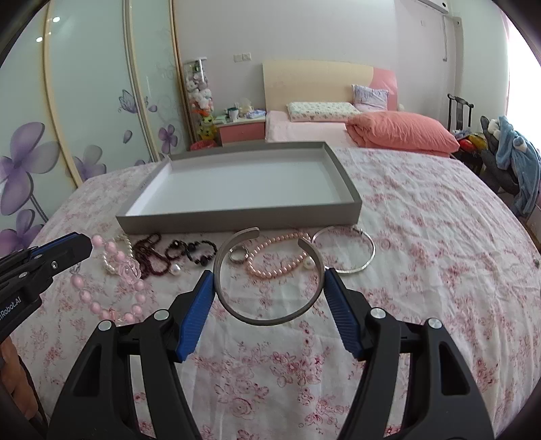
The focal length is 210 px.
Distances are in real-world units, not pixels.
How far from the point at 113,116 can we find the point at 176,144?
0.903 metres

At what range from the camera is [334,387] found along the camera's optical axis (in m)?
0.112

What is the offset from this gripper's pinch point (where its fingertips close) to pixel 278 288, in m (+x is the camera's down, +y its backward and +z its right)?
(0.027, -0.057, 0.007)

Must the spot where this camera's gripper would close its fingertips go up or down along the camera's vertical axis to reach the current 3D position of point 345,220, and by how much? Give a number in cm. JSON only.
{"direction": "up", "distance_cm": 3.6}

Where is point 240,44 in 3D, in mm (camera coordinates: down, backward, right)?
(-1794, -1568, -303)

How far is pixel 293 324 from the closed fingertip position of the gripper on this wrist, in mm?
61

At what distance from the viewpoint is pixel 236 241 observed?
142 millimetres

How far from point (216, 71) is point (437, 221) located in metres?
2.328

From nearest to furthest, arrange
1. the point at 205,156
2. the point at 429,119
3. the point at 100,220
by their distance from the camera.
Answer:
the point at 100,220
the point at 205,156
the point at 429,119

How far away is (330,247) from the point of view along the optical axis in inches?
8.66

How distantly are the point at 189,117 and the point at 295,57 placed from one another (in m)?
1.334

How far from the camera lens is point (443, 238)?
0.206 meters

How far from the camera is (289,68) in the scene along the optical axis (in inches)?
67.02

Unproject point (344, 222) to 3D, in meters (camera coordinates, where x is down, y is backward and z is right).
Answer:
(0.004, -0.238, 0.089)

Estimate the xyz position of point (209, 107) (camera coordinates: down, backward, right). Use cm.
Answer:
(-115.8, -187.0, -62.5)

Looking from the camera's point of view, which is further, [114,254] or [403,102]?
[403,102]

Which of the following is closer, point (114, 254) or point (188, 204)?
point (114, 254)

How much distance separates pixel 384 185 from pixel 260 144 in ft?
0.793

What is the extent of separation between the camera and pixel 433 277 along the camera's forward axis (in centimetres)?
16.7

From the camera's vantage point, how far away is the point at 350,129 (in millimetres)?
1359

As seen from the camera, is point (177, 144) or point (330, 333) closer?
point (330, 333)

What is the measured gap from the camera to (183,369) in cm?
12.7

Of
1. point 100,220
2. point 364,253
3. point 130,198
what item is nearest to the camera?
point 364,253

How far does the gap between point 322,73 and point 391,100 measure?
2.715 feet

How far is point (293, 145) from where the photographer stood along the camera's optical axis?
38.5cm

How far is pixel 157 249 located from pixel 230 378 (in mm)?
179

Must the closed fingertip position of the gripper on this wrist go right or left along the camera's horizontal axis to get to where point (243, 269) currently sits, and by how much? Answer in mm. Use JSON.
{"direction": "left", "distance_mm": 28}
